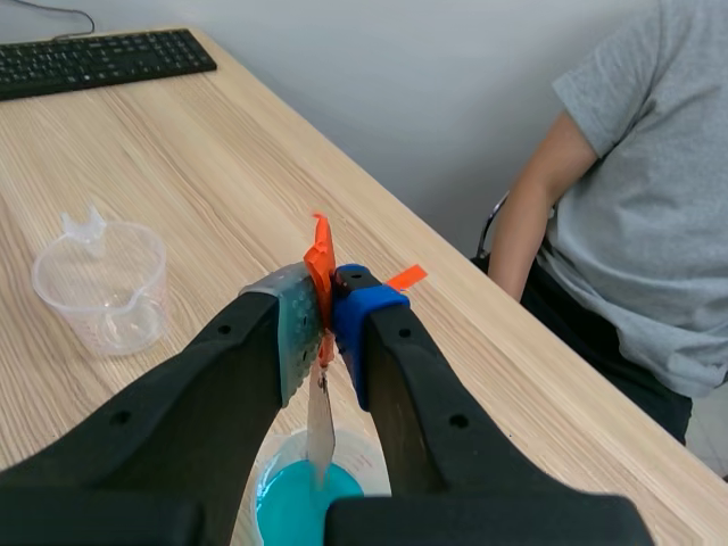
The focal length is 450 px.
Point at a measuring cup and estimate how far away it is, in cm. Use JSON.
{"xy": [99, 273], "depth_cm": 40.3}
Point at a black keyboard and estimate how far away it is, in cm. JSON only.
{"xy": [36, 68], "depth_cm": 60.4}
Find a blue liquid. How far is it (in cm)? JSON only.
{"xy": [291, 506], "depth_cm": 31.3}
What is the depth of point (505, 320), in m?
0.508
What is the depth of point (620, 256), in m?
0.673
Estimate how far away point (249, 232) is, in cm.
51.4
